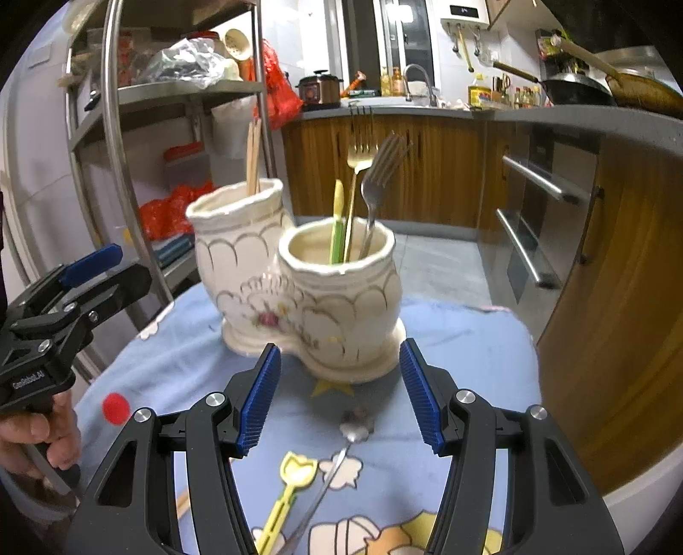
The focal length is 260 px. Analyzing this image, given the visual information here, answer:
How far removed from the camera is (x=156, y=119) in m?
0.627

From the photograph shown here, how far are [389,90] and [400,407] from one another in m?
2.069

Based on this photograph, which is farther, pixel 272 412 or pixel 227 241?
pixel 272 412

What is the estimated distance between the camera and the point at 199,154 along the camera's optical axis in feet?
2.423

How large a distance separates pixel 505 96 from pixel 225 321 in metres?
1.894

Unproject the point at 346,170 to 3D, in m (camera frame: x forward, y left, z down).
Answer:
(1.467, -0.030, -0.661)

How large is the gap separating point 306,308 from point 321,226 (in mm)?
74

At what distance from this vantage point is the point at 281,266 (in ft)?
0.583

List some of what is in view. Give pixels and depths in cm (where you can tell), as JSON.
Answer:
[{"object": "metal utensil", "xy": [329, 483], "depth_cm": 14.3}, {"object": "gold fork", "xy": [357, 171]}, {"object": "silver fork", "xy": [380, 179], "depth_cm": 19.4}, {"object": "yellow-green utensil", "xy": [337, 222], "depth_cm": 20.3}, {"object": "yellow plastic fork", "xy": [286, 491], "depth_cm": 13.3}, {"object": "cream ceramic two-pot utensil holder", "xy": [299, 282], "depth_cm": 16.5}]

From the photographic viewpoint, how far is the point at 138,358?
9.12 inches

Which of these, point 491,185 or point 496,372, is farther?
point 491,185

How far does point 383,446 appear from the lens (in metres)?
0.164

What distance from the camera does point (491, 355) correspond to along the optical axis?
0.714 feet

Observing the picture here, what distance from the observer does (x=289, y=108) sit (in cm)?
114.4

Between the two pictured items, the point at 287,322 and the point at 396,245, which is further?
the point at 396,245

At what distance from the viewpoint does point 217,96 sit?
601mm

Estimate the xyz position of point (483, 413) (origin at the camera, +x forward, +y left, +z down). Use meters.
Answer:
(0.064, -0.043, 0.039)

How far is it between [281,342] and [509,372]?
8.35 inches
